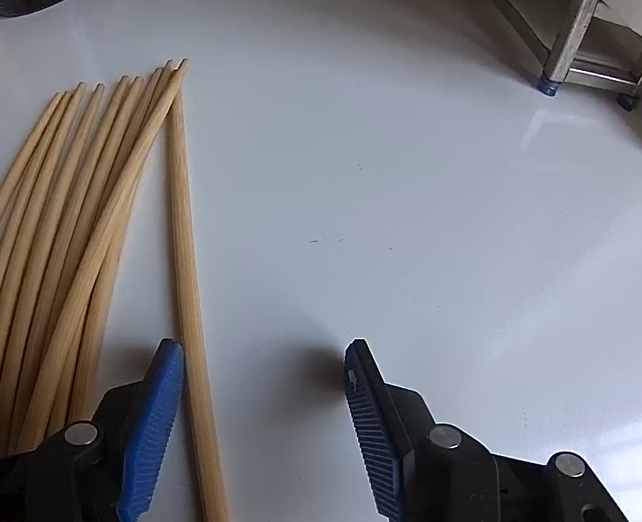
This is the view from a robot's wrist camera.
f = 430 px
[request] Please report the distance between the lens and the white counter near (437,169). (Unit: millimeters) A rough figure will do. Number only.
[reply] 172
[request] What distance separates the surface at (239,194) from the camera? (Unit: millimeters) A rough figure will do. Number only.
[reply] 158
[request] Need depth of the surface at (104,216) from the camera. (Unit: millimeters) A rough figure will do. Number only.
[reply] 136
[request] Which sits closer to the camera, the surface at (7,60) or the surface at (185,324), in this frame?
[reply] surface at (185,324)
[request] Please tell me the depth of the surface at (531,397) as seen from the camera. (Unit: millimeters) A rough figure will do. Number only.
[reply] 128
